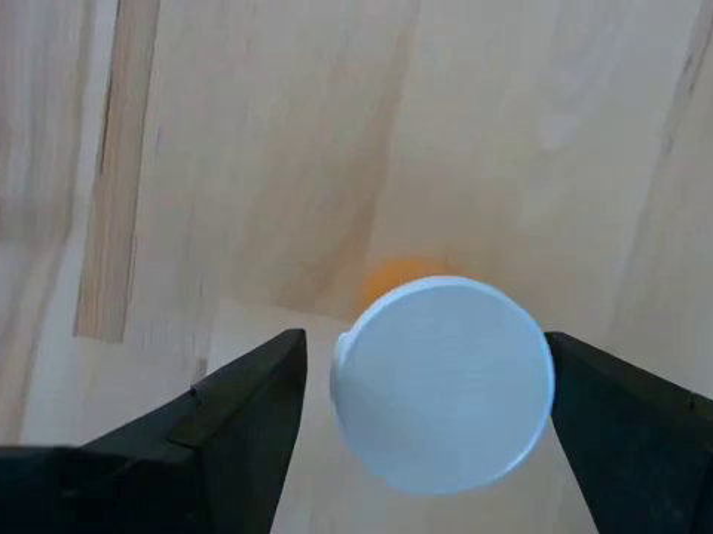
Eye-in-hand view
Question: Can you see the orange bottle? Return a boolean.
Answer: true

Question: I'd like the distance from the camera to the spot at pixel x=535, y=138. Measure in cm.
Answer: 16.0

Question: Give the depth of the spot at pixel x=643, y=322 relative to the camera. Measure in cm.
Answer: 17.1

